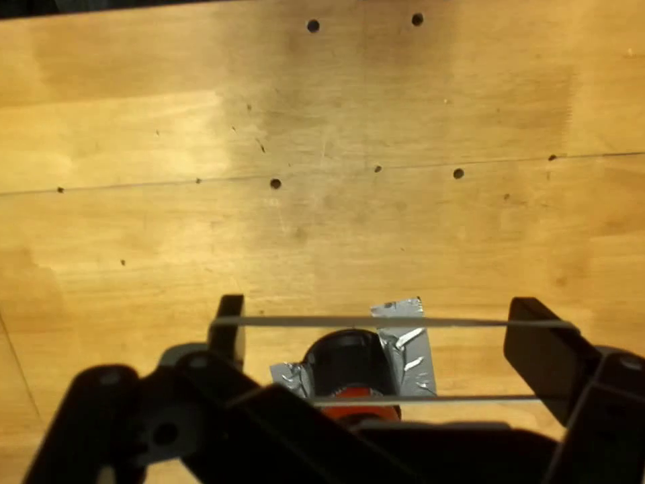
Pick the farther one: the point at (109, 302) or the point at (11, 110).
the point at (109, 302)
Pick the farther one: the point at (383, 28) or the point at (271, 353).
the point at (271, 353)
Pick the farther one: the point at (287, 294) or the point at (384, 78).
the point at (287, 294)
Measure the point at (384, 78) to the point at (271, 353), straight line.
29.3 centimeters
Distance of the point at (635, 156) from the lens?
43.7 centimeters
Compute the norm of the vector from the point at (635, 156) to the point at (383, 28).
24.0 centimeters
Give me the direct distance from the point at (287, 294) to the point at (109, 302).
18.3 centimeters
